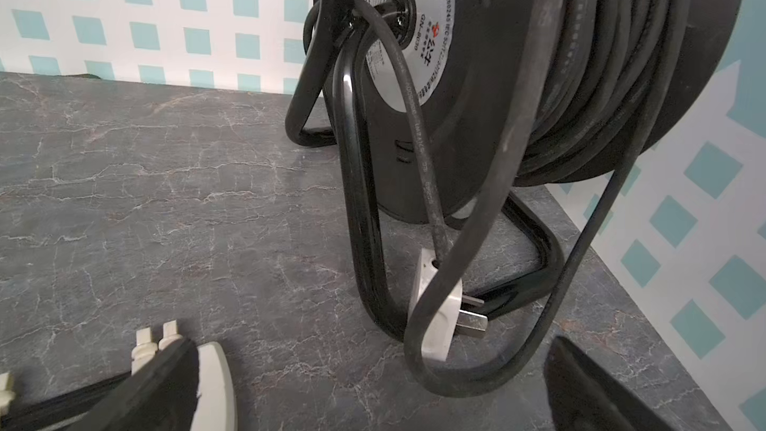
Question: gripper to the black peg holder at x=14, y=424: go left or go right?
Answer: Left.

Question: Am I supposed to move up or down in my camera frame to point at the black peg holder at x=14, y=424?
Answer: Down.

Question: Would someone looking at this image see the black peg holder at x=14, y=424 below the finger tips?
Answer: Yes.

